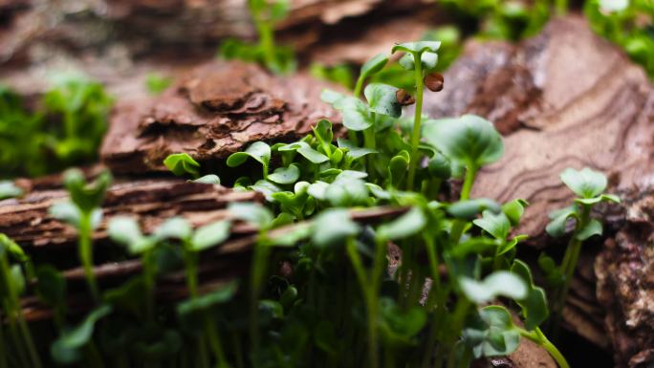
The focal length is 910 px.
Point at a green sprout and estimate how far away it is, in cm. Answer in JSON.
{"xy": [582, 223], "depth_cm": 20.8}
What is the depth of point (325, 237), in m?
0.160
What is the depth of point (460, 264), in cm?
17.2
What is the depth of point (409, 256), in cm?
18.6
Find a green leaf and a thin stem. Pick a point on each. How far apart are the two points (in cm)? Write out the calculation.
Green leaf: at (466, 140), depth ~ 18.0 cm
Thin stem: at (416, 120), depth ~ 19.9 cm
Difference across the image ~ 1.0 cm
Depth difference = 19.9 - 18.0 = 1.9 cm
Distance = sqrt(difference across the image**2 + depth difference**2) = sqrt(1.0**2 + 1.9**2) = 2.1 cm
